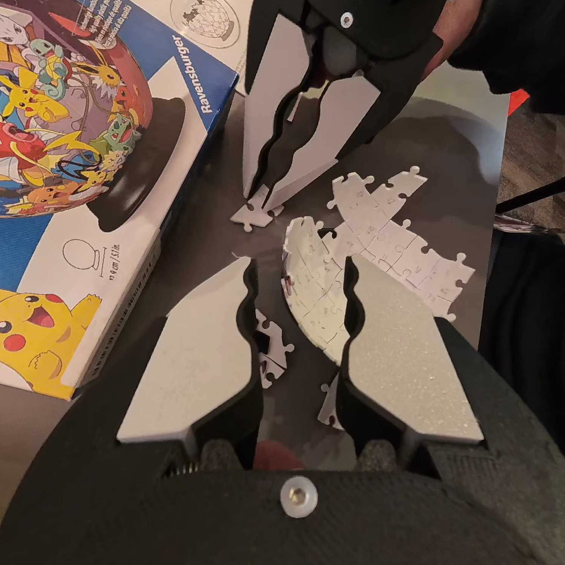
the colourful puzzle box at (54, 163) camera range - 5.6 in
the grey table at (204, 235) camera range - 8.2 in
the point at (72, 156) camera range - 5.7 in
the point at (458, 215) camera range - 11.7 in
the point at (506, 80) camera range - 9.5 in
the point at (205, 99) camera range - 6.9 in
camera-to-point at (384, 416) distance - 2.5 in
